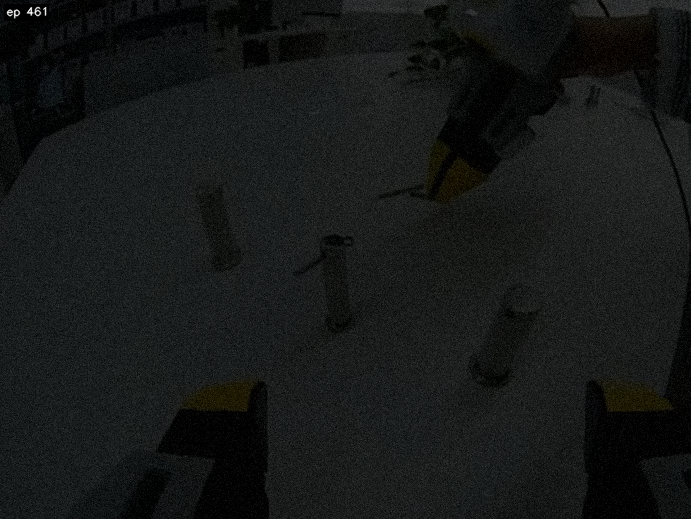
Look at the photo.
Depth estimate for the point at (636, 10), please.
45.8 inches
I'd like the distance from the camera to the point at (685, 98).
5.5 inches
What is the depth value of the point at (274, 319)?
8.8 inches
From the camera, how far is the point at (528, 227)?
11.5 inches
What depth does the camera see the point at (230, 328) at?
8.5 inches
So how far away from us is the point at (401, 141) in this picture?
17.6 inches
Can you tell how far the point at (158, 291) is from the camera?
9.5 inches
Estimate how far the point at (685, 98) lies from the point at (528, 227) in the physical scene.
7.5 inches
